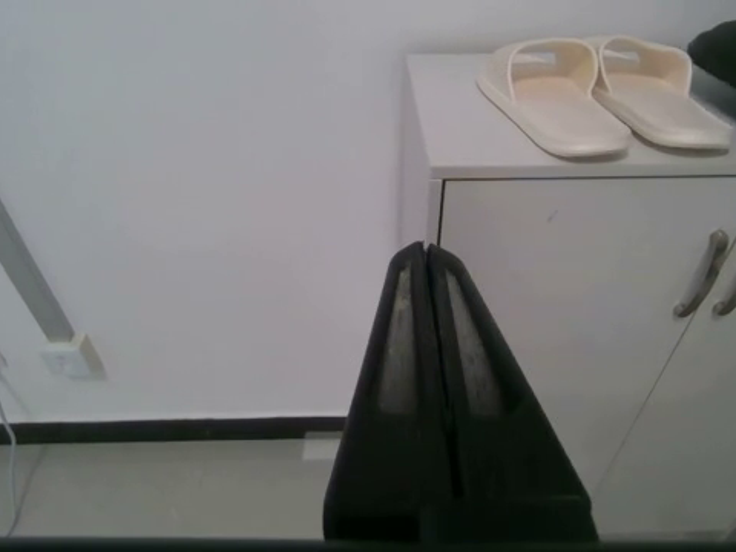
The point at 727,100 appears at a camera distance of 15.7 in.
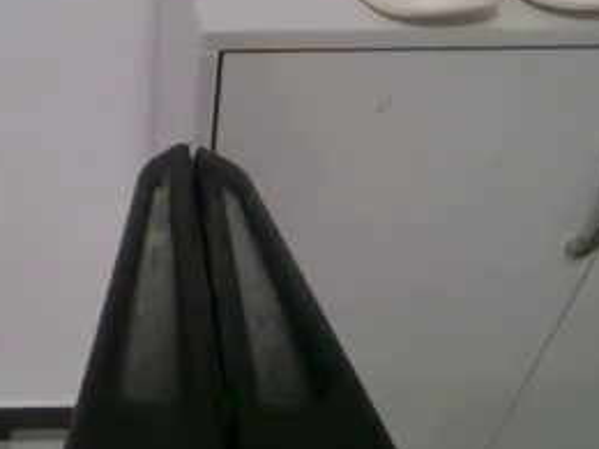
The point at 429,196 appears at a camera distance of 15.5 in.
